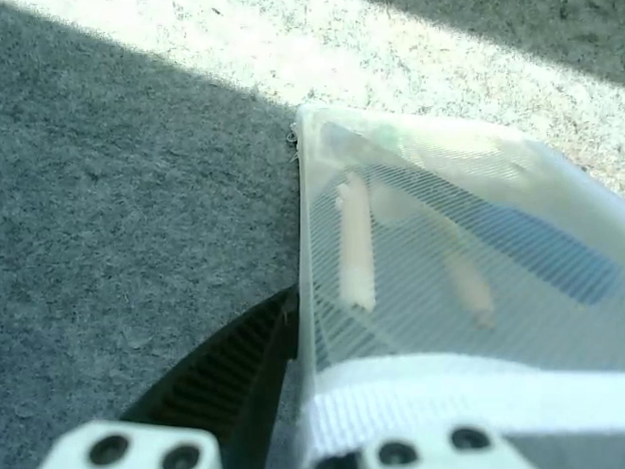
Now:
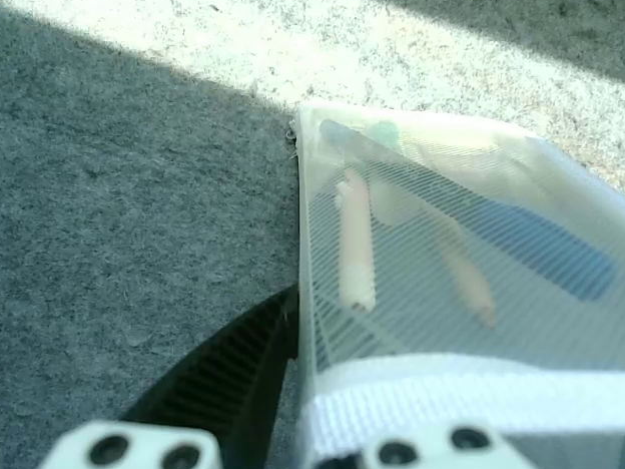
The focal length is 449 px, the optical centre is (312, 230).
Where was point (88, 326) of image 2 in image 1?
[89, 328]
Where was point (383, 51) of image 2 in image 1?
[383, 54]
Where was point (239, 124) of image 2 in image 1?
[240, 127]
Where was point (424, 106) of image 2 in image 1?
[424, 110]
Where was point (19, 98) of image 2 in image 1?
[21, 101]
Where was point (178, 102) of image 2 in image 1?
[180, 105]
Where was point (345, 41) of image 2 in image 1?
[346, 45]
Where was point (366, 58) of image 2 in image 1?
[366, 61]
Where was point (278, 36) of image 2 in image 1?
[280, 39]
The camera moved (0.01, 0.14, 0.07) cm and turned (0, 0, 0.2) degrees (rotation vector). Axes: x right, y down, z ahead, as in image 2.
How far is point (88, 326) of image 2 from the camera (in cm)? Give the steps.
Match in image 1: (89, 328)
Lens distortion: small
With the camera's turn undone = (89, 328) rotated by (0, 0, -0.2) degrees = (89, 329)
Disparity in y = 329 − 326 = 3 px, too small to triangulate
Depth ≈ 23.3 cm
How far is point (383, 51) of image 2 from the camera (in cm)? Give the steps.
Match in image 1: (383, 54)
Lens distortion: small
With the camera's turn undone = (383, 54) rotated by (0, 0, -0.2) degrees = (382, 54)
Disparity in y = 54 − 51 = 3 px, too small to triangulate
Depth ≈ 24.2 cm
